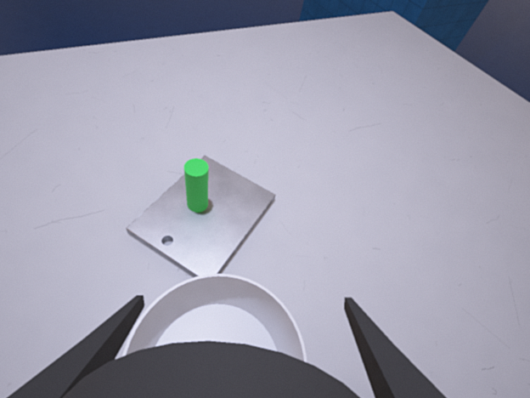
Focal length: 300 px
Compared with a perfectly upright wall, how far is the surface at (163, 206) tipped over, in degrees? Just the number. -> 90
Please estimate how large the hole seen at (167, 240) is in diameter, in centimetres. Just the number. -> 1
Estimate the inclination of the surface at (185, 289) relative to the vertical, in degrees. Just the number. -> 3
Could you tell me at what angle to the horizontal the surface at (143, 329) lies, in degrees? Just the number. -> 85
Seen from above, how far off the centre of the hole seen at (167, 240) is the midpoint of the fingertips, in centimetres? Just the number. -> 11
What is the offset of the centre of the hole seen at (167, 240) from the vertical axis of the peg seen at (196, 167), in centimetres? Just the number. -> 5
